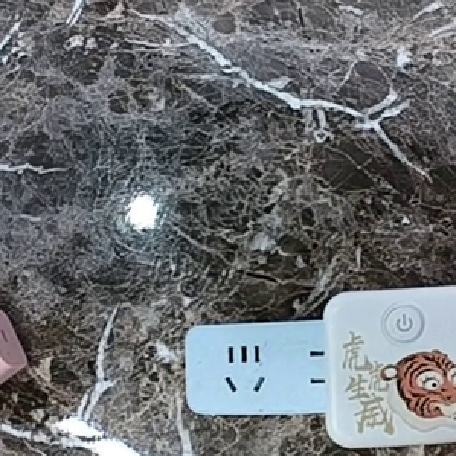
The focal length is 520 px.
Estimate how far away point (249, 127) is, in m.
0.30
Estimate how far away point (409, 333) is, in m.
0.17
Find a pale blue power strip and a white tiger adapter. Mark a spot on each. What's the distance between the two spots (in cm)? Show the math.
Pale blue power strip: at (249, 369), depth ≈ 24.2 cm
White tiger adapter: at (401, 346), depth ≈ 17.6 cm
Difference in the image plane ≈ 6.0 cm
Depth difference = 24.2 − 17.6 = 6.6 cm
Total distance = √(difference in the image plane² + depth difference²) = √(6.0² + 6.6²) = 8.9 cm
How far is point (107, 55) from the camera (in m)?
0.33
